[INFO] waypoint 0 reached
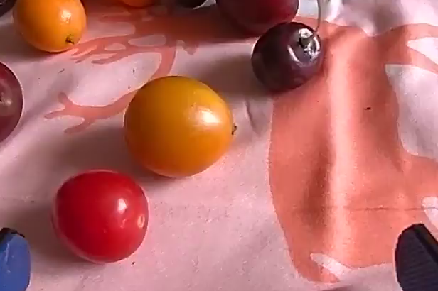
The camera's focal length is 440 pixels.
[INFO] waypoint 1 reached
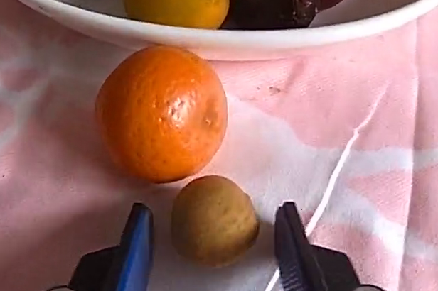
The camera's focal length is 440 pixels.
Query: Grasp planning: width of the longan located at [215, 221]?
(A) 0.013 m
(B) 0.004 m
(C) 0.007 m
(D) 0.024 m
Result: D
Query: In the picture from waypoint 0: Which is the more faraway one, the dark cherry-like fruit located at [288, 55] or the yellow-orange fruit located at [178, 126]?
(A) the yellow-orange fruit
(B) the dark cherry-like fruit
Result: B
